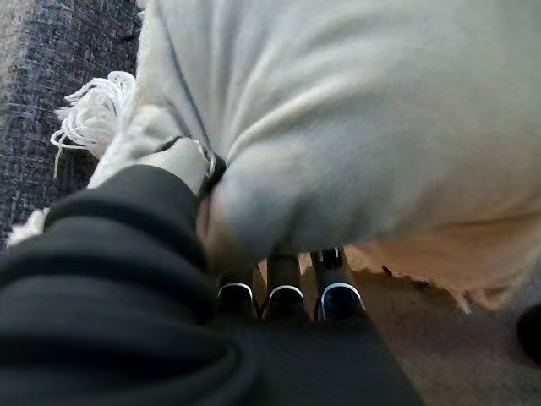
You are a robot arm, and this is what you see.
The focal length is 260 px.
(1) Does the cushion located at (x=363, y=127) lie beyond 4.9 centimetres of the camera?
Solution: yes
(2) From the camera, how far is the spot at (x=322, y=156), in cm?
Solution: Around 7.9 centimetres.
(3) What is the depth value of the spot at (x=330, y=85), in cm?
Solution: Roughly 7.7 centimetres.
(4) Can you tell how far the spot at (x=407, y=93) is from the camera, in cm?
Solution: 7.4 centimetres or so.
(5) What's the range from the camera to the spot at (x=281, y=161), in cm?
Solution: About 8.1 centimetres from the camera.
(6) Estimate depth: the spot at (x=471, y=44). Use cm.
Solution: Roughly 7.4 centimetres.
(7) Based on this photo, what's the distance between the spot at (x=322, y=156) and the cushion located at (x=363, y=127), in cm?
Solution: Roughly 1.4 centimetres in a straight line.
